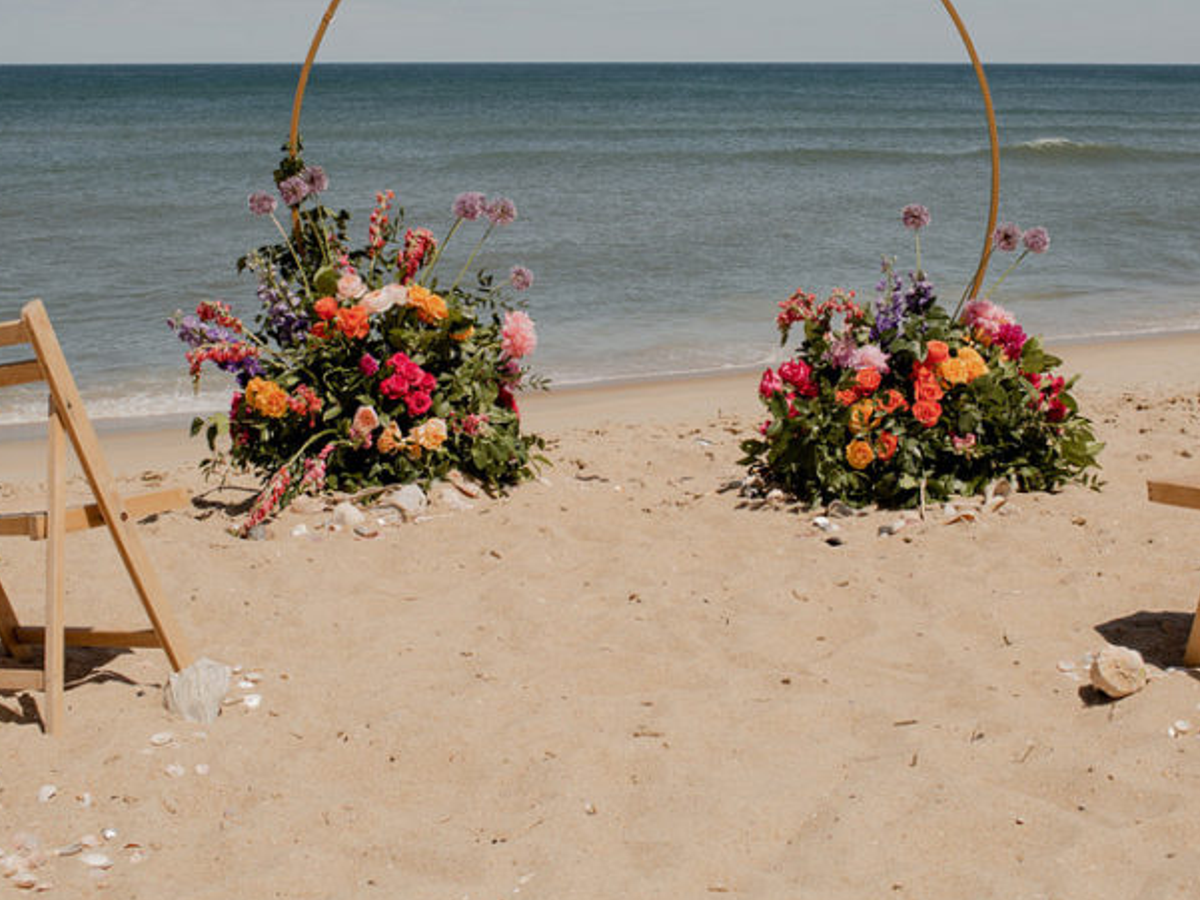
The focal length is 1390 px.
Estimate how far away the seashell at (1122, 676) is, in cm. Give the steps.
Edges: (1087, 675), (1149, 675)
True size ~ 17.1 cm
Size in the image = 1149 - 1087 = 62 px
Depth = focal length * true size / size in the image = 1390 * 17.1 / 62 = 383.4 cm
